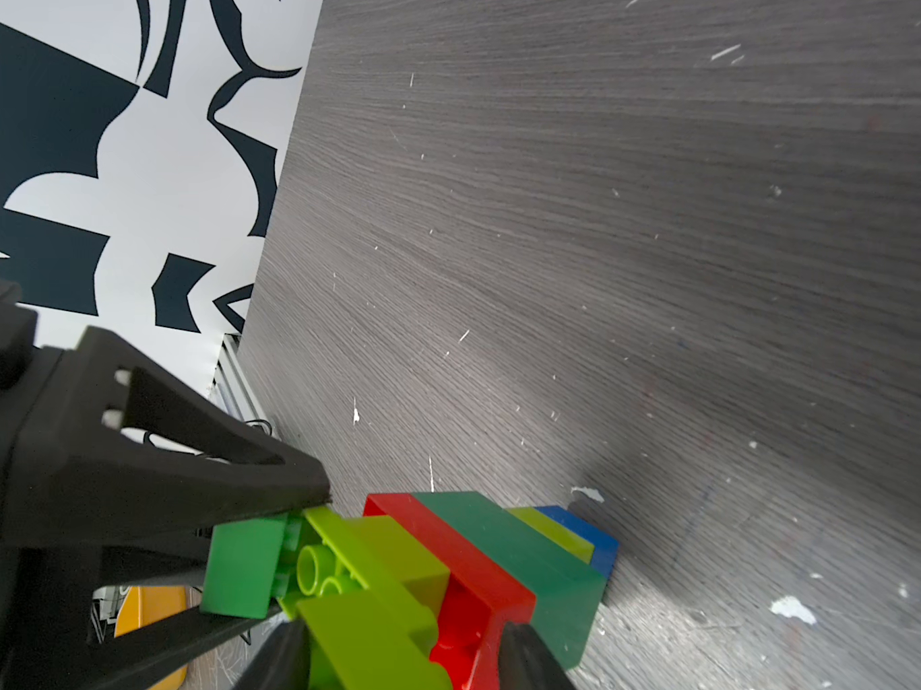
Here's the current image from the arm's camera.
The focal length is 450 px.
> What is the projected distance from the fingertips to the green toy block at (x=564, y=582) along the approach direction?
4.0 cm
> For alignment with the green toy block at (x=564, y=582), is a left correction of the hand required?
No
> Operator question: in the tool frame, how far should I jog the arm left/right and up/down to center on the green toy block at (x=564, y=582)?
Right 4.7 cm / down 2.7 cm
